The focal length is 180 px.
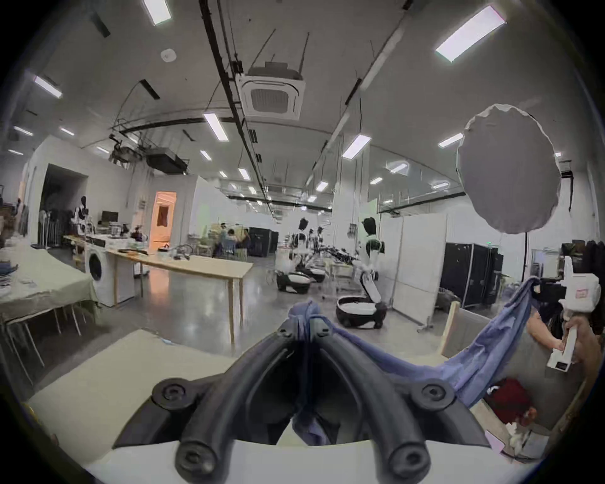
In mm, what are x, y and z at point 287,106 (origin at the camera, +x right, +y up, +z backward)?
(-251, 2253, -2410)

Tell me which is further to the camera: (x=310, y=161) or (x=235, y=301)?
(x=310, y=161)

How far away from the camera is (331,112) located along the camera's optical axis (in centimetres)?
454.1

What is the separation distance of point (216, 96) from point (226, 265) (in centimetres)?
503.1

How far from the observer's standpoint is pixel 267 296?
10.710 ft

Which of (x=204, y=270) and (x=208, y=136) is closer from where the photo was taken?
(x=204, y=270)

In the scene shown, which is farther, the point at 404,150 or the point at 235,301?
the point at 404,150

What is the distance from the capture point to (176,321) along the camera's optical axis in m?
1.68

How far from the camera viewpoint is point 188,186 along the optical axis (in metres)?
5.73

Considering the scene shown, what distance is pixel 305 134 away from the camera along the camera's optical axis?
6033 mm

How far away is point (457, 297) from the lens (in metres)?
2.53

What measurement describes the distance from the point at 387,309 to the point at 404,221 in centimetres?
170.2

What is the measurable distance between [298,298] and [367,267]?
1.68 metres

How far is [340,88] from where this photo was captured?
3519mm

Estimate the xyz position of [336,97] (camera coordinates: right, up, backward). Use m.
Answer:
(0.931, 4.056, -3.880)

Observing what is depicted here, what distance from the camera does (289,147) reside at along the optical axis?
709.7cm

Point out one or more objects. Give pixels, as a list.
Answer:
- red garment (507, 399)

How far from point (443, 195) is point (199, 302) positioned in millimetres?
9239
